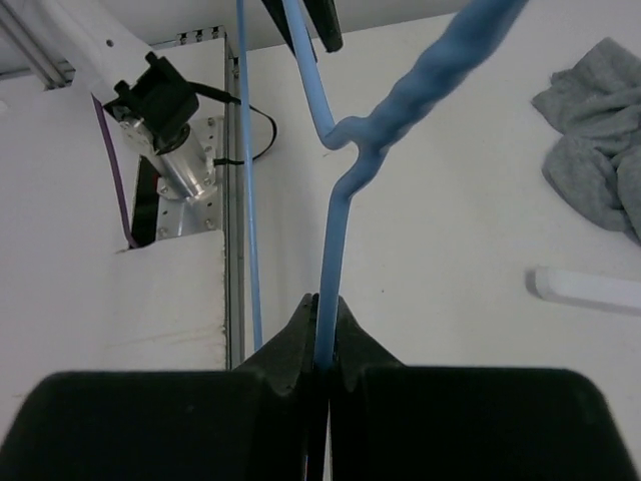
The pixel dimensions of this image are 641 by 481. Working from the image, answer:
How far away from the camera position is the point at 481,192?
0.473 metres

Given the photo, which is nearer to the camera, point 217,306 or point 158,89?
point 158,89

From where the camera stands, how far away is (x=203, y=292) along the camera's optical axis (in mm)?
451

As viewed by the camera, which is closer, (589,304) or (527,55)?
(589,304)

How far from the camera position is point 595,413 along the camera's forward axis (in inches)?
1.26

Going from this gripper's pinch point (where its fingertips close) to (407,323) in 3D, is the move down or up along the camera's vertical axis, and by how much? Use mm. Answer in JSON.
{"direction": "down", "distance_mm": 60}

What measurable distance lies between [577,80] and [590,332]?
0.328 meters

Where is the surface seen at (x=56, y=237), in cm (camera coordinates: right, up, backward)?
(-35.9, 0.7, -52.1)

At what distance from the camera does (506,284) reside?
41.6cm

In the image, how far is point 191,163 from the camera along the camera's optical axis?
19.14 inches

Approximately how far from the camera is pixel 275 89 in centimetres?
61.1

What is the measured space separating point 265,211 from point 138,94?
0.191 meters

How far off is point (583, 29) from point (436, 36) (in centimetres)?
21.5

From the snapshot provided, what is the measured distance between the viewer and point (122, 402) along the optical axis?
33 millimetres

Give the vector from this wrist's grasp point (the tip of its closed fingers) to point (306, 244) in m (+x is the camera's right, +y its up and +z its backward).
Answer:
(-0.020, 0.022, -0.321)

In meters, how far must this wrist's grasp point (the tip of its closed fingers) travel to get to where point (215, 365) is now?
0.302

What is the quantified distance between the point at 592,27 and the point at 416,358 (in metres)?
0.571

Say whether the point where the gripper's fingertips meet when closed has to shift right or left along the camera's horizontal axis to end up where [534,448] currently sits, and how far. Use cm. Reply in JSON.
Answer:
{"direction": "right", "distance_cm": 1.8}

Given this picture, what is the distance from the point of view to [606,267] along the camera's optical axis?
1.348 ft

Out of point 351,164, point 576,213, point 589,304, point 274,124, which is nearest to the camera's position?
point 589,304

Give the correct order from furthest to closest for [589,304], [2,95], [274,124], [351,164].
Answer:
[2,95] > [274,124] > [351,164] > [589,304]

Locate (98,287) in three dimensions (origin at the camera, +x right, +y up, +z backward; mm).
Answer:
(-276, -53, -475)

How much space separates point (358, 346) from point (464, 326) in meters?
0.340

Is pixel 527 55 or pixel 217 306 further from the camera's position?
pixel 527 55

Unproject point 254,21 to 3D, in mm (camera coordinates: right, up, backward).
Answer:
(-131, 410, -723)

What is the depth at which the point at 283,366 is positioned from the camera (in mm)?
82

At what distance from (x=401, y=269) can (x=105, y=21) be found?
0.381 metres
